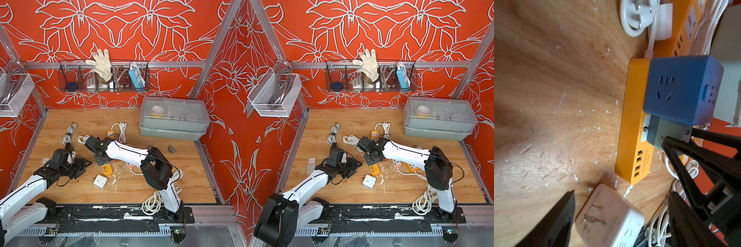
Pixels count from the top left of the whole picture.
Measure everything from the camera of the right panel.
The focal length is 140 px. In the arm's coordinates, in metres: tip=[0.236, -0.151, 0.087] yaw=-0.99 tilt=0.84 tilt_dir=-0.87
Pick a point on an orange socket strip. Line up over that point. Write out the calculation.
Orange socket strip: pixel (631, 128)
Spot straight below the gripper: (566, 154)
Gap right in the picture ≈ 0.081 m
Gap up in the picture ≈ 0.005 m
Picture right, in the arm's axes = (cos(yaw), sin(yaw)) = (cos(-0.99), sin(-0.99)) = (0.549, -0.836)
Picture up, in the arm's axes = (-sin(yaw), cos(yaw)) = (0.836, 0.549)
Move = gap right * picture right + gap up * picture up = 0.081 * (0.549, -0.836) + 0.005 * (0.836, 0.549) = (0.049, -0.065) m
Target = tip + move = (0.236, -0.151) + (0.049, -0.065) = (0.285, -0.216) m
Length of the move = sqrt(0.049^2 + (-0.065)^2) = 0.081 m
Lined up before moving (within 0.02 m)? 0.081 >= 0.02, so no
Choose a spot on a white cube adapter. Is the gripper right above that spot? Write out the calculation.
White cube adapter: pixel (608, 216)
Spot straight below the gripper: (566, 154)
Gap right in the picture ≈ 0.019 m
Gap up in the picture ≈ -0.069 m
Picture right, in the arm's axes = (cos(yaw), sin(yaw)) = (cos(-0.99), sin(-0.99)) = (0.549, -0.836)
Picture up, in the arm's axes = (-sin(yaw), cos(yaw)) = (0.836, 0.549)
Move = gap right * picture right + gap up * picture up = 0.019 * (0.549, -0.836) + (-0.069) * (0.836, 0.549) = (-0.047, -0.054) m
Target = tip + move = (0.236, -0.151) + (-0.047, -0.054) = (0.189, -0.205) m
Length of the move = sqrt((-0.047)^2 + (-0.054)^2) = 0.072 m
Lined up (within 0.02 m)? 0.072 >= 0.02, so no
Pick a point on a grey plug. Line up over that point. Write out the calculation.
Grey plug: pixel (666, 132)
Spot straight below the gripper: (566, 154)
Gap right in the picture ≈ 0.099 m
Gap up in the picture ≈ 0.005 m
Picture right, in the arm's axes = (cos(yaw), sin(yaw)) = (cos(-0.99), sin(-0.99)) = (0.549, -0.836)
Picture up, in the arm's axes = (-sin(yaw), cos(yaw)) = (0.836, 0.549)
Move = gap right * picture right + gap up * picture up = 0.099 * (0.549, -0.836) + 0.005 * (0.836, 0.549) = (0.059, -0.080) m
Target = tip + move = (0.236, -0.151) + (0.059, -0.080) = (0.295, -0.231) m
Length of the move = sqrt(0.059^2 + (-0.080)^2) = 0.099 m
Lined up before moving (within 0.02 m)? 0.099 >= 0.02, so no
